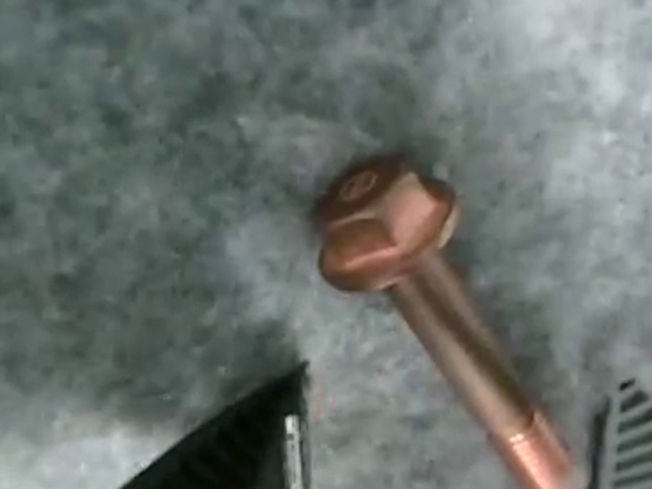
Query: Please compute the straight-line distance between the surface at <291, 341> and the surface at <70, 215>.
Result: Somewhere around 0.034 meters.
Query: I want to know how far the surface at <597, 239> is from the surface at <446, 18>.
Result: approx 0.042 meters
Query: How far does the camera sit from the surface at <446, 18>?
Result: Estimated at 0.109 meters.
